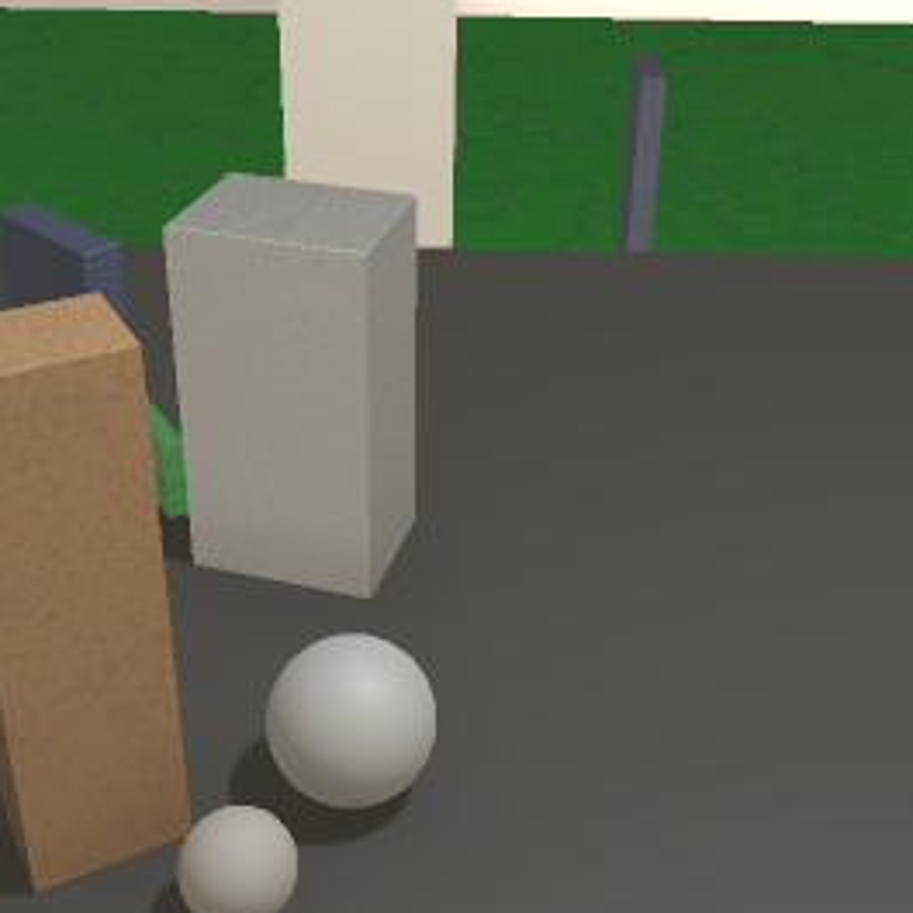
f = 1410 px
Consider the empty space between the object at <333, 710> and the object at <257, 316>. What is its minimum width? 86 mm
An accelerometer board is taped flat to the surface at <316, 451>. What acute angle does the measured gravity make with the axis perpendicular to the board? 90°
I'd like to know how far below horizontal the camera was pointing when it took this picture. 32°
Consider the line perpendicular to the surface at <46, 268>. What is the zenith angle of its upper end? 90°
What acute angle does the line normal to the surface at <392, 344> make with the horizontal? 0°
